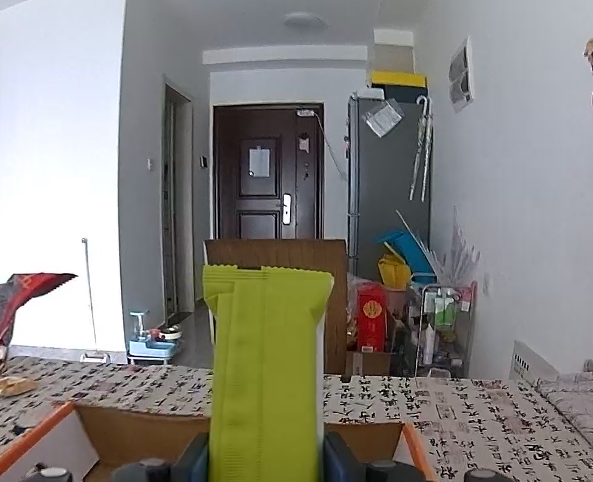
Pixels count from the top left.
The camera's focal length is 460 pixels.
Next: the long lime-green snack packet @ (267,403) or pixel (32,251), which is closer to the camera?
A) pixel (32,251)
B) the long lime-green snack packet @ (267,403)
B) the long lime-green snack packet @ (267,403)
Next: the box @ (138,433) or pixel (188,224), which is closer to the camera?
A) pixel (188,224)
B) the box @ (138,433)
B) the box @ (138,433)
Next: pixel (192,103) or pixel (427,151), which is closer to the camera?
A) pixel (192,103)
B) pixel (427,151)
B) pixel (427,151)
